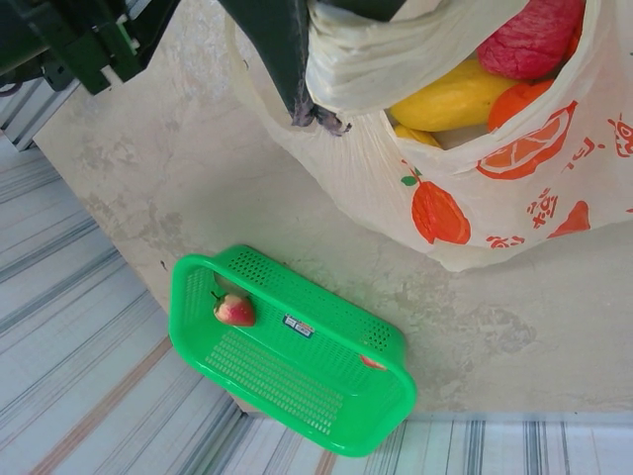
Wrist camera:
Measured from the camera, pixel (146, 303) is 0.83m away.
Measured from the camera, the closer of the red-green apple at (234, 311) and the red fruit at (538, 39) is the red fruit.
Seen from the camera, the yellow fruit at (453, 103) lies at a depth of 0.33m.
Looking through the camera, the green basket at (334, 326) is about 0.50m away.
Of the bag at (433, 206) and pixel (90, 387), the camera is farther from pixel (90, 387).
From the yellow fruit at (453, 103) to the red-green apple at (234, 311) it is 0.45m.
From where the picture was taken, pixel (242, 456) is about 0.83m away.
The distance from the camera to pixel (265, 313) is 0.66m.
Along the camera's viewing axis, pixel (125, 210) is 0.68m out.
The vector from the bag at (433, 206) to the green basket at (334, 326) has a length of 0.27m.
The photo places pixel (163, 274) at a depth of 0.73m.
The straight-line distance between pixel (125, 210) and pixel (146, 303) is 0.25m.
